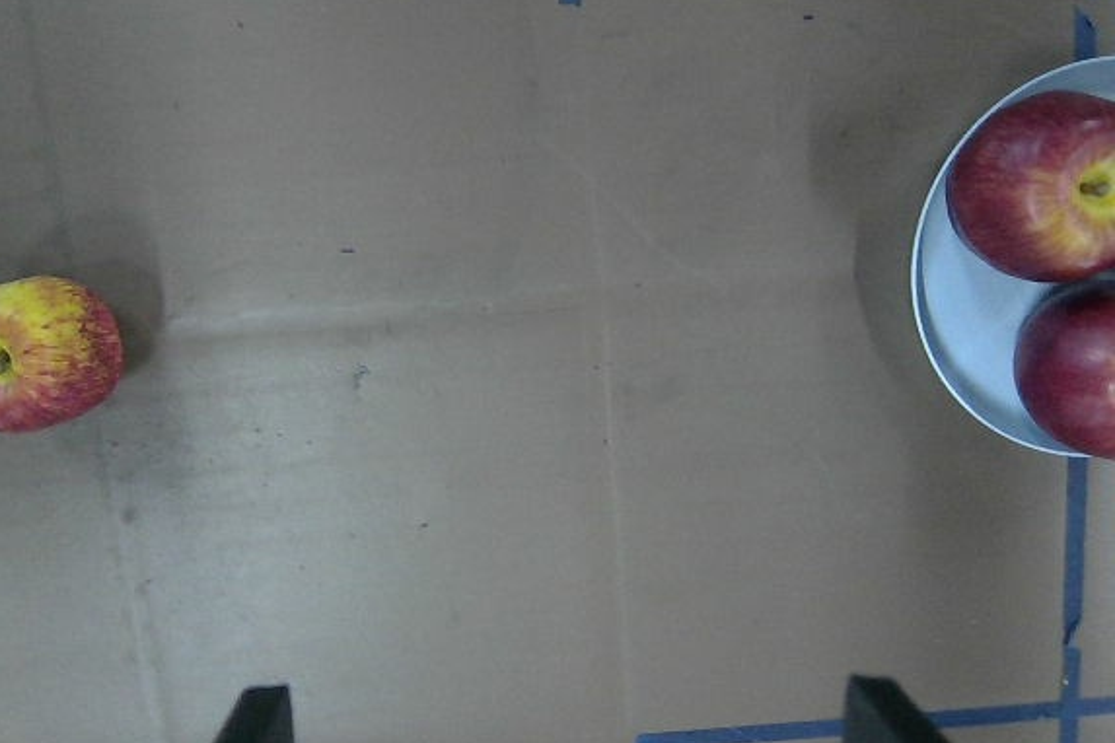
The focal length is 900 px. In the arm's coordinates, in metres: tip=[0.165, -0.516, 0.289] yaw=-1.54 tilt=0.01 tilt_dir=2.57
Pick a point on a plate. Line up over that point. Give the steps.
Plate: pixel (970, 308)
Where the gripper would land: (527, 435)
Offset right in the picture ≈ 0.211 m
Offset up in the picture ≈ 0.057 m
Picture right, in the arm's axes = (cos(yaw), sin(yaw)) = (cos(-1.54), sin(-1.54)) = (0.031, -1.000)
Picture up, in the arm's axes = (-sin(yaw), cos(yaw)) = (1.000, 0.031)
Move = offset right × picture right + offset up × picture up = 0.211 × (0.031, -1.000) + 0.057 × (1.000, 0.031) = (0.064, -0.209) m
Target = tip + move = (0.165, -0.516) + (0.064, -0.209) = (0.229, -0.725) m
Length of the move = √(0.064² + (-0.209)²) = 0.219 m
Lined up already (within 0.02 m)? 0.219 ≥ 0.02, so no
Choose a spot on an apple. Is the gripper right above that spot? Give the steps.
Apple: pixel (28, 349)
Where the gripper would land: (527, 435)
Offset right in the picture ≈ -0.205 m
Offset up in the picture ≈ 0.053 m
Picture right, in the arm's axes = (cos(yaw), sin(yaw)) = (cos(-1.54), sin(-1.54)) = (0.031, -1.000)
Picture up, in the arm's axes = (-sin(yaw), cos(yaw)) = (1.000, 0.031)
Move = offset right × picture right + offset up × picture up = -0.205 × (0.031, -1.000) + 0.053 × (1.000, 0.031) = (0.047, 0.207) m
Target = tip + move = (0.165, -0.516) + (0.047, 0.207) = (0.212, -0.309) m
Length of the move = √(0.047² + 0.207²) = 0.212 m
Lined up (within 0.02 m)? 0.212 ≥ 0.02, so no
